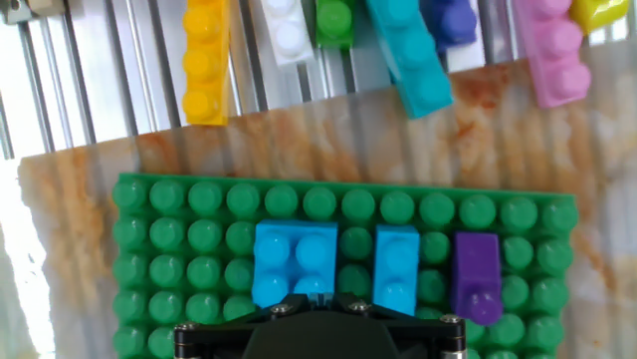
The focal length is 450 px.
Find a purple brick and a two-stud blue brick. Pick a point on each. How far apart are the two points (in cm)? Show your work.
Purple brick: pixel (476, 287), depth ~ 34.5 cm
Two-stud blue brick: pixel (408, 45), depth ~ 33.7 cm
Gap in the image plane ~ 19.0 cm
Depth gap = 34.5 - 33.7 = 0.8 cm
Total distance = sqrt(gap in the image plane**2 + depth gap**2) = sqrt(19.0**2 + 0.8**2) = 19.0 cm
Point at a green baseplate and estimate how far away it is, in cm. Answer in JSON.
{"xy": [191, 217], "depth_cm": 38.8}
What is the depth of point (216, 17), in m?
0.37
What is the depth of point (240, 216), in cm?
38.3
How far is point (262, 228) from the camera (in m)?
0.35
